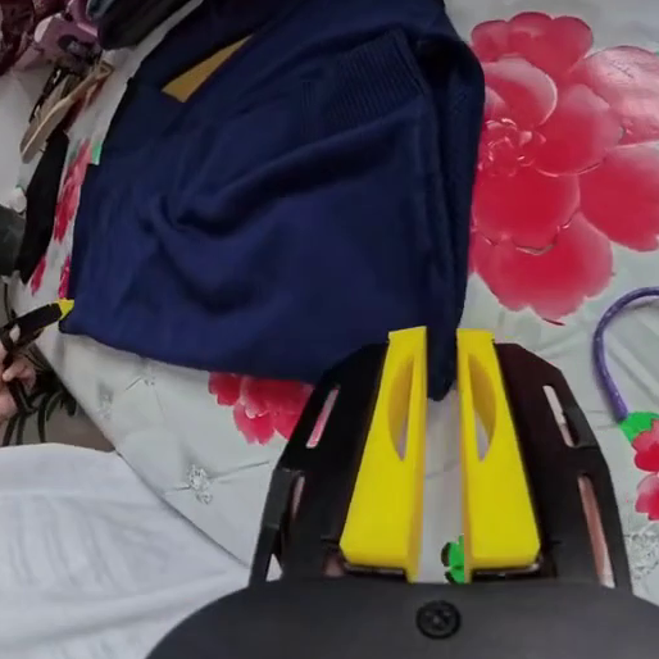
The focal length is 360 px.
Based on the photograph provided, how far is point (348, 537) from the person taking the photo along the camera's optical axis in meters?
0.062

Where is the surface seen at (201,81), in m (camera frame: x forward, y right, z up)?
(0.346, -0.157, 0.271)

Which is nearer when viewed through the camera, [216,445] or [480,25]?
[480,25]

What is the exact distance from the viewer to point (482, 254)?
0.173m

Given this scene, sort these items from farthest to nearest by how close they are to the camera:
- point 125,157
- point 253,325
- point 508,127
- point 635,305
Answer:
point 125,157
point 253,325
point 508,127
point 635,305

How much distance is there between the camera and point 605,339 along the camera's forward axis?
0.442 ft

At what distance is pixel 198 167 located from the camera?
12.12 inches

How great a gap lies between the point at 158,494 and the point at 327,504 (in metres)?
0.343

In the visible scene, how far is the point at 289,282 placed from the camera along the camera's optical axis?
0.762 feet

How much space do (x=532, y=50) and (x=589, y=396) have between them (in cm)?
21.1

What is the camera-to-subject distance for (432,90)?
18.4 centimetres

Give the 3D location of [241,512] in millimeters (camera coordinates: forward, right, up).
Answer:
(260, -73, -138)

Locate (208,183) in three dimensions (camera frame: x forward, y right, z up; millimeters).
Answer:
(292, -107, 121)

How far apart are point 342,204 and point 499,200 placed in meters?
0.095

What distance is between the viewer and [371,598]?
0.046m

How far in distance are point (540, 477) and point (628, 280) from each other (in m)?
0.131

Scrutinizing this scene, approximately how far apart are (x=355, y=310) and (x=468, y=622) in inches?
6.88

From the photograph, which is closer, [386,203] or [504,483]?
[504,483]

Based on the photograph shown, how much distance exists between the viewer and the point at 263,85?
0.904 feet

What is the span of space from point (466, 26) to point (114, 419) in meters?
0.493

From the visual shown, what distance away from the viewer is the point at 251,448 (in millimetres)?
253

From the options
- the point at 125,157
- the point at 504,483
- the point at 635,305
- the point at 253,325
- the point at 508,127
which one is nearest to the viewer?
the point at 504,483

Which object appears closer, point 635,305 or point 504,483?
point 504,483
